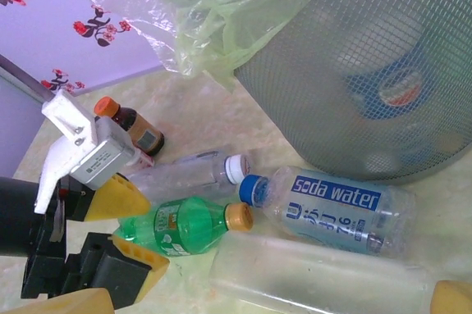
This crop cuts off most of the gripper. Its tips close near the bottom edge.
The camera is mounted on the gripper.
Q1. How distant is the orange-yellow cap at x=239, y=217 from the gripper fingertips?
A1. 21.4 centimetres

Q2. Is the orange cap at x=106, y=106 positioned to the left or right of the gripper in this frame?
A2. left

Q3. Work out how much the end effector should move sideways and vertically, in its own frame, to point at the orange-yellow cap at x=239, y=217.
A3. 2.6 centimetres to the left, 9.2 centimetres down

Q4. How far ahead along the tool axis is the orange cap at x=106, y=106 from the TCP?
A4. 33.9 centimetres

